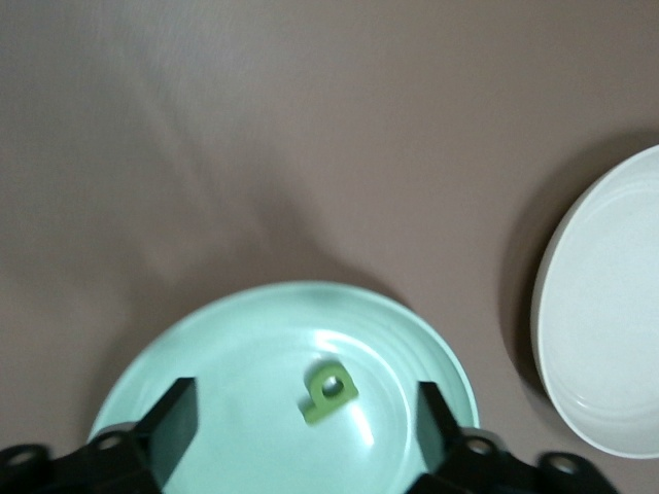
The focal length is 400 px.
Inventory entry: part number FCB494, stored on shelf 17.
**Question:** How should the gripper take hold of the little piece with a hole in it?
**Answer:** Gently, by its outer edges

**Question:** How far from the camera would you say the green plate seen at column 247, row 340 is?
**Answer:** about 8.1 inches

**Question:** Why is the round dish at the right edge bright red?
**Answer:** It isn't red; it's white

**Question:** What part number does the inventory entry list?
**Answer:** FCB494

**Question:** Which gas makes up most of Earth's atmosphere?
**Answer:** Nitrogen

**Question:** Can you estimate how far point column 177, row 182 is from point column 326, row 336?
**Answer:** about 4.3 inches

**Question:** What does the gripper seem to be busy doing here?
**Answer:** Picking up or placing a small green piece

